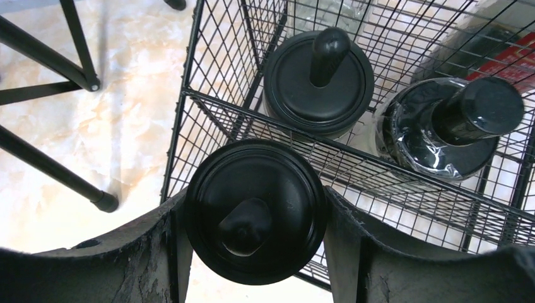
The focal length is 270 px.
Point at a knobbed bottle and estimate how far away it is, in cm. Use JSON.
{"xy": [318, 79], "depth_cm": 13.8}
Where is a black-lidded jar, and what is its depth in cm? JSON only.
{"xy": [277, 183], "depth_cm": 11.7}
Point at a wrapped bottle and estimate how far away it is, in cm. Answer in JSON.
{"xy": [454, 123], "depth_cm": 11.8}
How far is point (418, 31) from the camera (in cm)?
30.1
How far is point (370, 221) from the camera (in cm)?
9.7
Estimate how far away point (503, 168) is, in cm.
26.6
